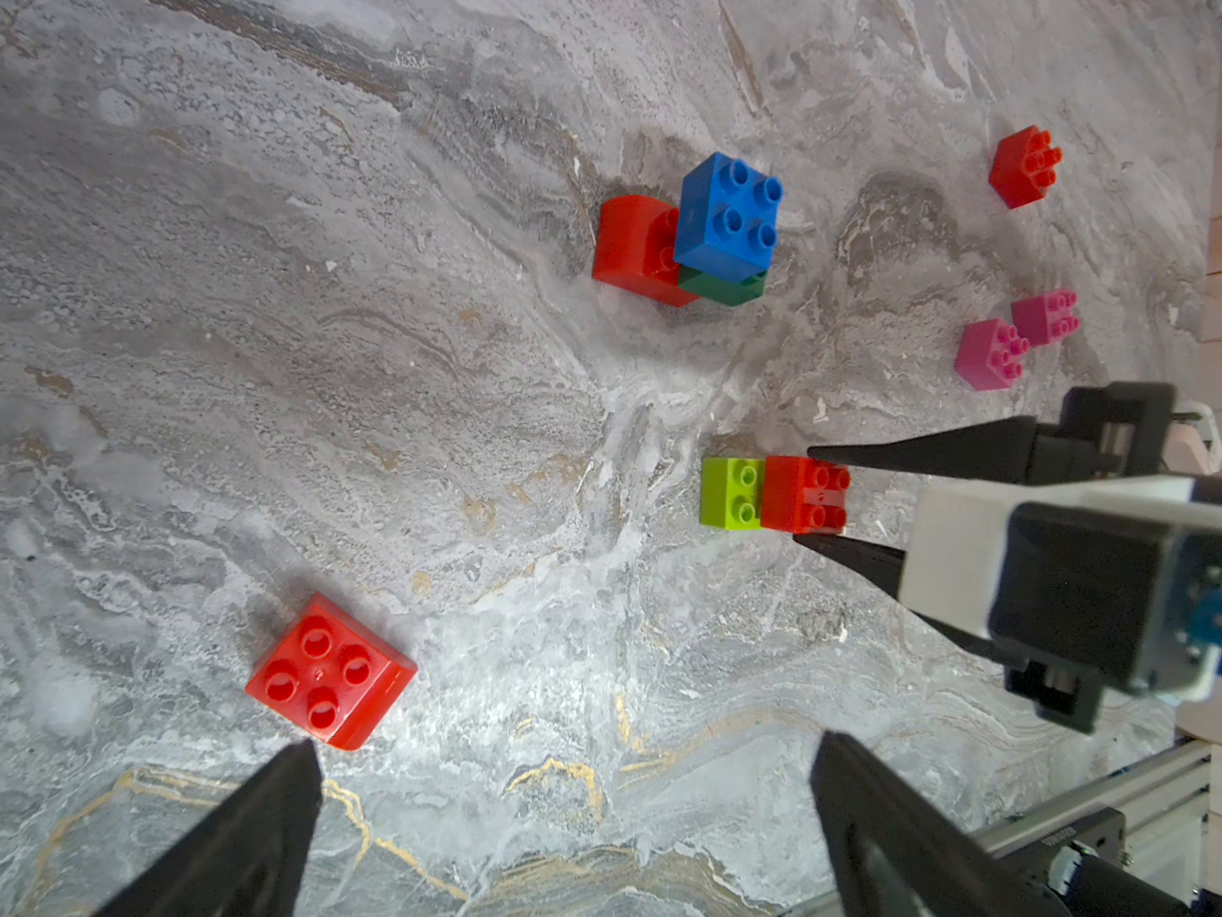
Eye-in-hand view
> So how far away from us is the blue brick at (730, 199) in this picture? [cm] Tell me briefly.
The blue brick at (730, 199) sits 18.5 centimeters from the camera.
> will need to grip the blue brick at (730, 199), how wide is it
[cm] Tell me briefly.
The blue brick at (730, 199) is approximately 3.4 centimeters in width.
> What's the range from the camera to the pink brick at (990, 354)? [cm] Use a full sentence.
The pink brick at (990, 354) has a depth from the camera of 31.6 centimeters.
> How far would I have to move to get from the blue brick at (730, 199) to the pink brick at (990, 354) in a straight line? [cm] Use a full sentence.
The direct distance between the blue brick at (730, 199) and the pink brick at (990, 354) works out to 24.2 centimeters.
